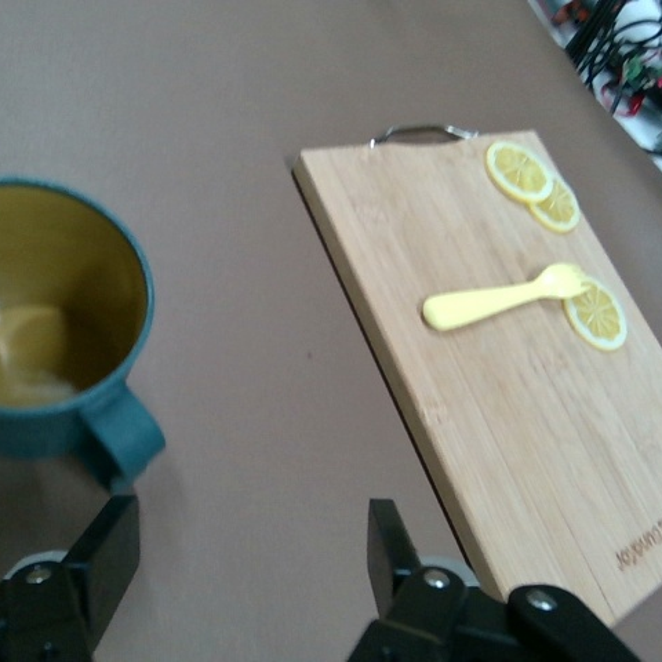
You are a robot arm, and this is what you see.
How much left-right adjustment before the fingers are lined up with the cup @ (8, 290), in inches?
The lateral move that lines the hand up with the cup @ (8, 290) is 4.4 in left.
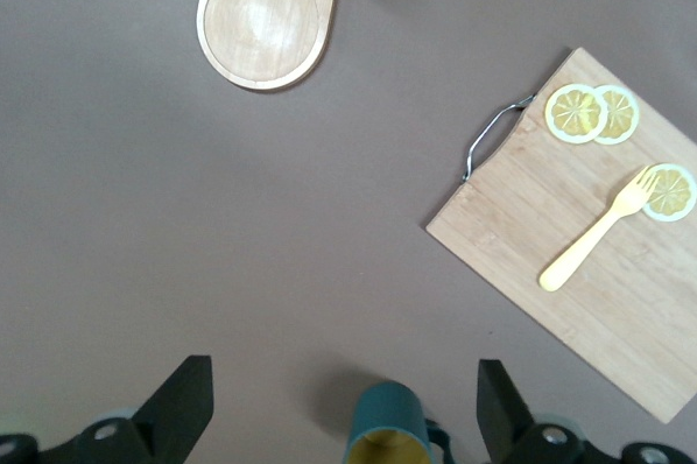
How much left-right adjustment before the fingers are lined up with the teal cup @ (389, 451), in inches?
The lateral move that lines the hand up with the teal cup @ (389, 451) is 1.0 in right.
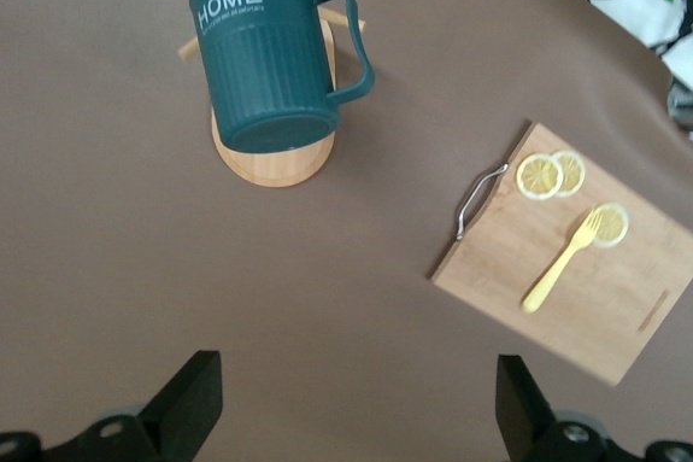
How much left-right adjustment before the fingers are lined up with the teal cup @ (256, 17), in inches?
The lateral move that lines the hand up with the teal cup @ (256, 17) is 2.7 in left.
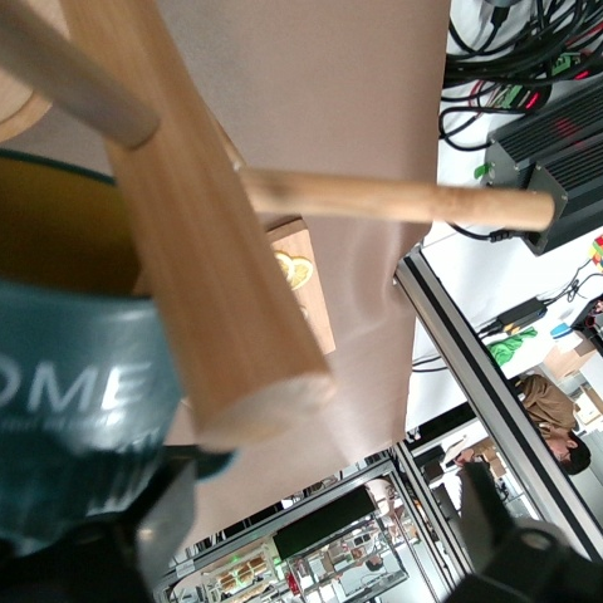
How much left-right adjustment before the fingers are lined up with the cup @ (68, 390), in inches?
The lateral move that lines the hand up with the cup @ (68, 390) is 1.9 in left.
